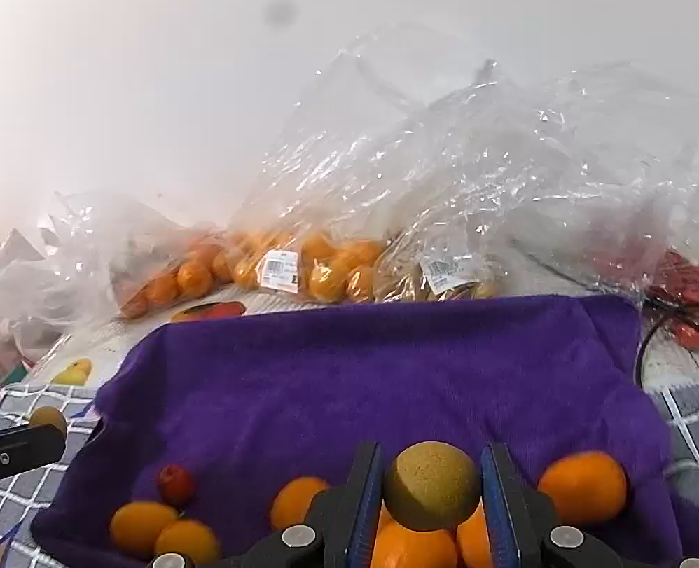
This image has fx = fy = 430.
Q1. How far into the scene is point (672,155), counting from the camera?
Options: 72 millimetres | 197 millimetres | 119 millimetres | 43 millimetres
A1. 197 millimetres

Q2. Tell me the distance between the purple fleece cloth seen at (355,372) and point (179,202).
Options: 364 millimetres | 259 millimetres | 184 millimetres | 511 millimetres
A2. 364 millimetres

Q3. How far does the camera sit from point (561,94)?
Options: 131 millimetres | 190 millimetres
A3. 190 millimetres

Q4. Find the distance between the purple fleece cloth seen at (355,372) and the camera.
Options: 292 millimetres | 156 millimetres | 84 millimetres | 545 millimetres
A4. 292 millimetres

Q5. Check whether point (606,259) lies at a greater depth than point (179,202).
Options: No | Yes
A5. No

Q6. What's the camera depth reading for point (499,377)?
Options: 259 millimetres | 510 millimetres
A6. 259 millimetres

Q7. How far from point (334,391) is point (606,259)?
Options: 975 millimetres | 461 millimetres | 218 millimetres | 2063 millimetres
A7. 218 millimetres

